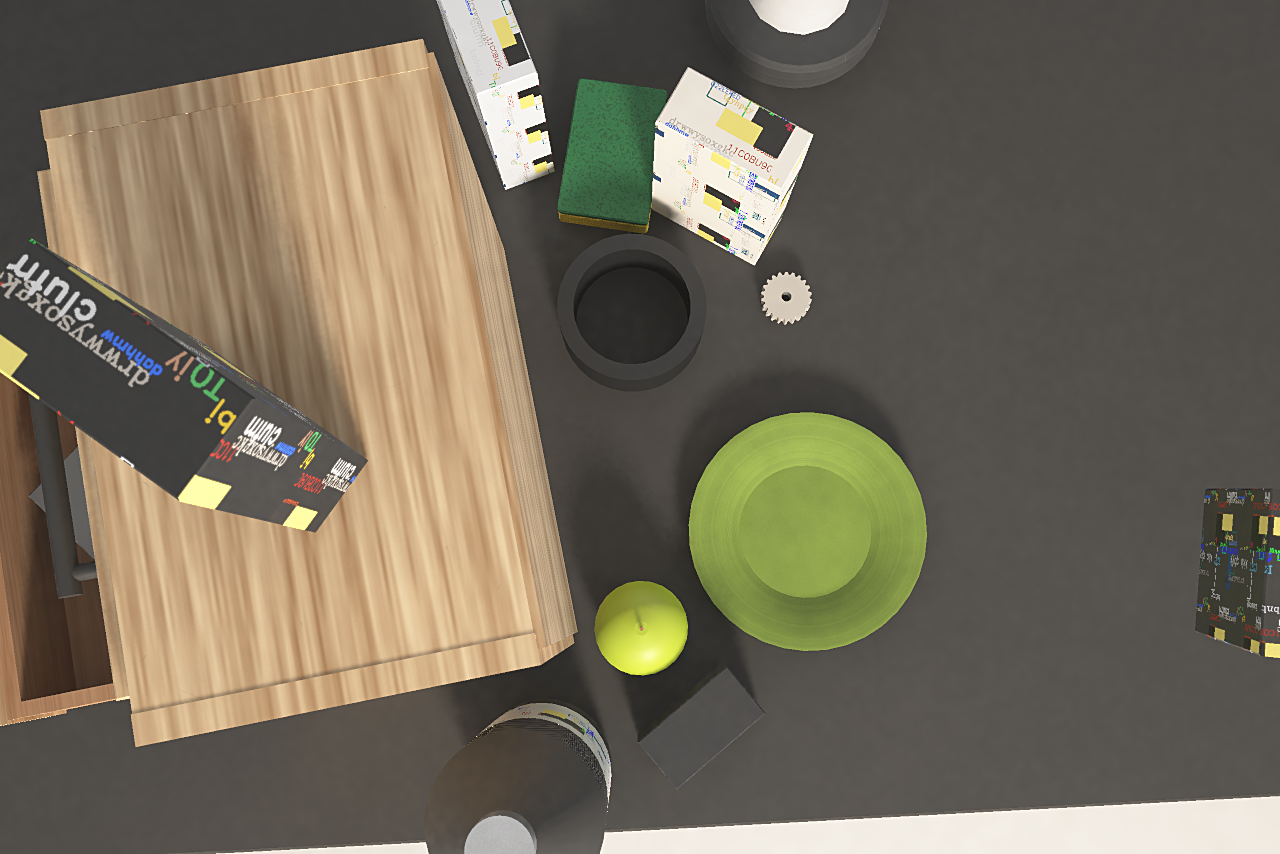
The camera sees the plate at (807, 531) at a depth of 915mm.
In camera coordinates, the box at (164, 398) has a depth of 409mm.
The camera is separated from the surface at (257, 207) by 599mm.
